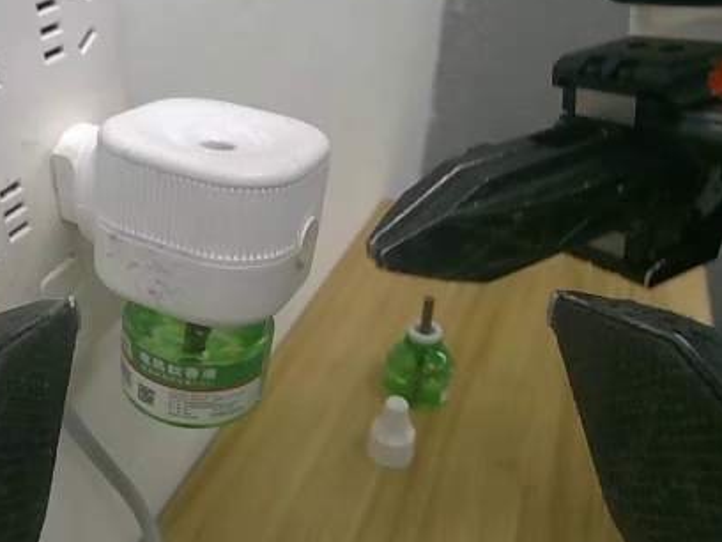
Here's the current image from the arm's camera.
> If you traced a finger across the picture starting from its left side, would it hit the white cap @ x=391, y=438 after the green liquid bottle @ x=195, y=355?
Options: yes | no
yes
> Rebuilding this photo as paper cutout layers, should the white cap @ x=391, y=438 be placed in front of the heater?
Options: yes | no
no
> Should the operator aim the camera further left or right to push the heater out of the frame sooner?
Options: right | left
right
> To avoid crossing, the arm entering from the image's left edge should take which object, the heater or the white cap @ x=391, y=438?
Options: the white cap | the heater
the heater
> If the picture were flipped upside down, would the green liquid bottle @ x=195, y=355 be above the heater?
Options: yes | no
yes
